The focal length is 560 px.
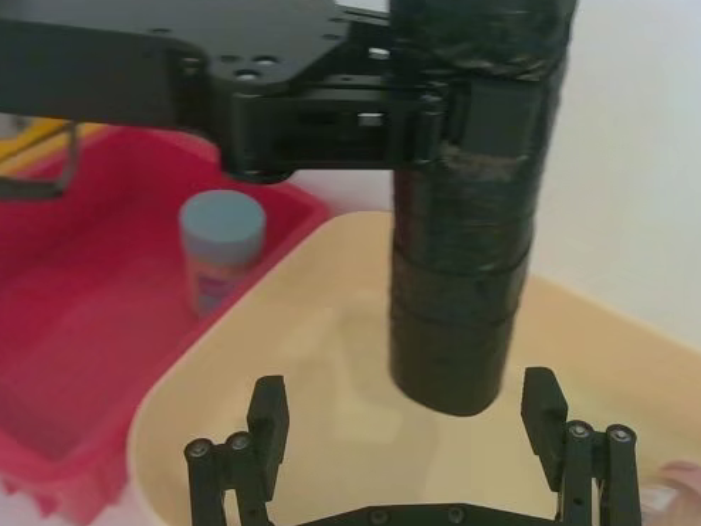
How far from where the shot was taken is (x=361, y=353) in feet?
1.29

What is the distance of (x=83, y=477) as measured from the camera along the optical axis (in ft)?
0.76

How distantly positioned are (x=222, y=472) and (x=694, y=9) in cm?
26.9

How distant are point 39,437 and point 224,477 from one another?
0.23 meters

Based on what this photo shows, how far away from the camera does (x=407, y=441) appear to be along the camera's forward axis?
35.4 cm

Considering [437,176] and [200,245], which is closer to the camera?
[437,176]

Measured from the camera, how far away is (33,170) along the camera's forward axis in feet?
1.22

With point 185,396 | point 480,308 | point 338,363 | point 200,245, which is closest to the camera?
point 480,308

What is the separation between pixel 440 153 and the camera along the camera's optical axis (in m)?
0.15

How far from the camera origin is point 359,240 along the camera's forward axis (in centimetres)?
39.7

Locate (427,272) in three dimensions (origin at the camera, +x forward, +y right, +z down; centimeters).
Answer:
(17.2, 2.4, 0.3)

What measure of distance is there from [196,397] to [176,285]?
5.08 inches

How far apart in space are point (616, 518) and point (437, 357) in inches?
3.11

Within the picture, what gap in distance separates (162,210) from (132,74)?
1.100 ft

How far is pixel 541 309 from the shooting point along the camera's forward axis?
0.37 m

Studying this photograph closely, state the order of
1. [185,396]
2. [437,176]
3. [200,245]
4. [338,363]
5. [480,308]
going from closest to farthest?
[437,176] → [480,308] → [185,396] → [200,245] → [338,363]

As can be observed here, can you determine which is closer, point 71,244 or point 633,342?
point 633,342

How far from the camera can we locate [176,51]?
13.5cm

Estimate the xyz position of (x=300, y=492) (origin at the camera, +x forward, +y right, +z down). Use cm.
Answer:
(32.4, -2.9, 13.5)

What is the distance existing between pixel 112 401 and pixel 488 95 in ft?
0.98

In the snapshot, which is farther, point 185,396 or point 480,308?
point 185,396

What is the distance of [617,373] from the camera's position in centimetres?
36.5

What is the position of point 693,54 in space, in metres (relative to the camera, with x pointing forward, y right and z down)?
(0.251, 0.159, -0.097)
